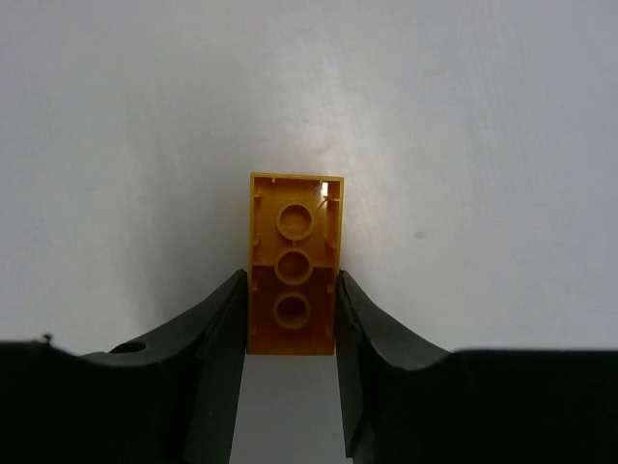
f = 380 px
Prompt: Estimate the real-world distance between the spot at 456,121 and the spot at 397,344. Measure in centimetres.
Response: Around 10.8 cm.

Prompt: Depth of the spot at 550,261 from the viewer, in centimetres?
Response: About 15.9 cm.

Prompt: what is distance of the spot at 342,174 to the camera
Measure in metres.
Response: Close to 0.153 m.

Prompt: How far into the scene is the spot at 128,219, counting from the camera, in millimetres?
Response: It's about 152 mm away.

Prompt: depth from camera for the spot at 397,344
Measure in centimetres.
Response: It's 7.9 cm away.

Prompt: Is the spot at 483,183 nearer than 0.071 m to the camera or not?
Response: Nope.

